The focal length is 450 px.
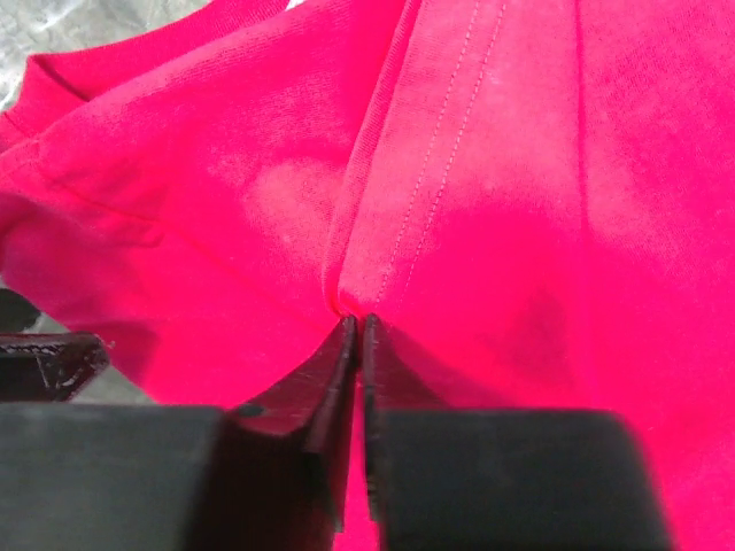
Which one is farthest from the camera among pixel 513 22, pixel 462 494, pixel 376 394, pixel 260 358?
pixel 260 358

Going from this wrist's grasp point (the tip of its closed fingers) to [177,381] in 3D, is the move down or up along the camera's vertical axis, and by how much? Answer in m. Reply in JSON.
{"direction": "down", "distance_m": 0.019}

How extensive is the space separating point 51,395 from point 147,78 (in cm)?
9.0

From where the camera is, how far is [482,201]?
0.434 feet

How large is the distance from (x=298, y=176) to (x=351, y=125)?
2.3cm

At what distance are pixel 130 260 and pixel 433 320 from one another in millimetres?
102

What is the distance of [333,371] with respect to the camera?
3.78 inches

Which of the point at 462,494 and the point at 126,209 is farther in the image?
the point at 126,209

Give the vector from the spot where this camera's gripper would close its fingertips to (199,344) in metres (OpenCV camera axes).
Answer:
(-0.055, 0.006, 0.004)

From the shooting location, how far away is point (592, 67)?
129 mm

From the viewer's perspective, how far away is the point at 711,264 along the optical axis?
0.440 feet

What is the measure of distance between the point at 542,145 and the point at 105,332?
155 mm

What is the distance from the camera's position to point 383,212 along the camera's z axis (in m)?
0.137

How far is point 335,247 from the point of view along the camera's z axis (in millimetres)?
141

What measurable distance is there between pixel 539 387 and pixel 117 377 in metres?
0.152

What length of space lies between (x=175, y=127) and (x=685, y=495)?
0.194 meters

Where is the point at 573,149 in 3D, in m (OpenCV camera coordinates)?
(0.057, -0.036, 0.130)

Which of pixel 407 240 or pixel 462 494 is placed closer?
pixel 462 494

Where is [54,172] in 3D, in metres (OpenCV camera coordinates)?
(-0.092, -0.029, 0.128)

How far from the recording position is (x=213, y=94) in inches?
4.95

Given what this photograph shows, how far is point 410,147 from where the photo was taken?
0.134 metres

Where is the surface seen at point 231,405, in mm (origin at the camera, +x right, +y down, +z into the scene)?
(-50, 46, 155)

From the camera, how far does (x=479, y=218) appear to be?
0.133 metres

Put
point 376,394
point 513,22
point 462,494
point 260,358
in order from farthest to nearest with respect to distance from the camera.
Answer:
point 260,358
point 513,22
point 376,394
point 462,494

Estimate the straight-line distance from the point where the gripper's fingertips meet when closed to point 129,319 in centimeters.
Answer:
8.0

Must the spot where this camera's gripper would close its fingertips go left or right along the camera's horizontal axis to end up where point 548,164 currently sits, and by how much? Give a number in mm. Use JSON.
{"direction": "right", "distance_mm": 55}
